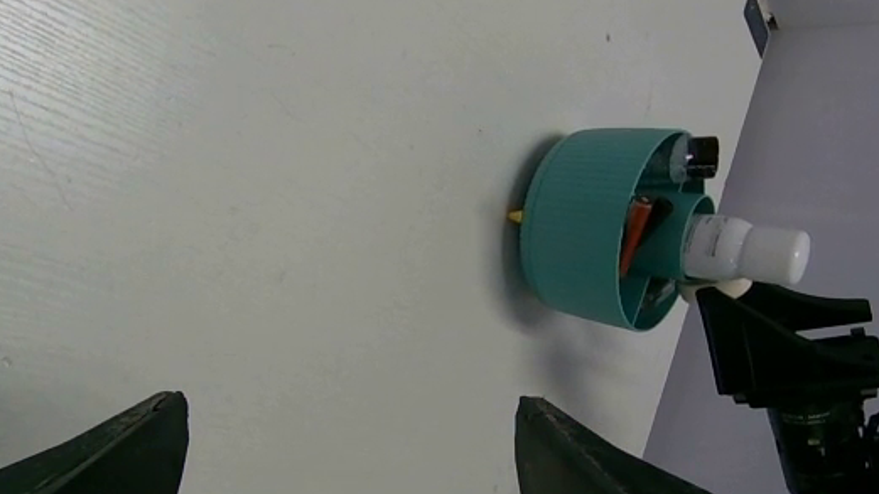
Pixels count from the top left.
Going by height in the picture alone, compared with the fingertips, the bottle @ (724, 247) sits higher.
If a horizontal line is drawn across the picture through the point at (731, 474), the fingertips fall above it.
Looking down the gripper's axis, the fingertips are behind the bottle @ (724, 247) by 24.0 centimeters.
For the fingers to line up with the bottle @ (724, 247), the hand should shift 23.7 centimeters to the right.
